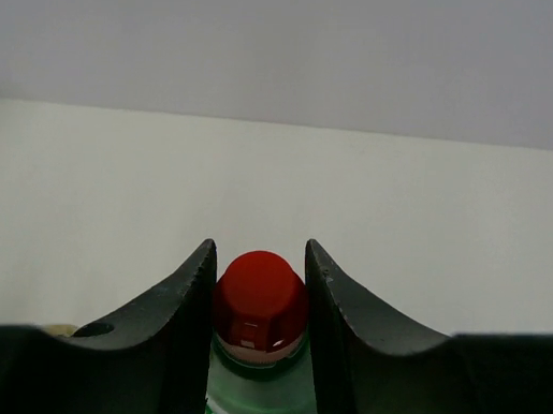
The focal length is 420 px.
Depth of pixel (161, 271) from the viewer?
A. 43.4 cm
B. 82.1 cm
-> A
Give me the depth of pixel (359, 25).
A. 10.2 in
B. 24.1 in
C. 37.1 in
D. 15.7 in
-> D
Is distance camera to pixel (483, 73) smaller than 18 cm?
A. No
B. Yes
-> A
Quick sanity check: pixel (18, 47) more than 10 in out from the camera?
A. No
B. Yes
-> B
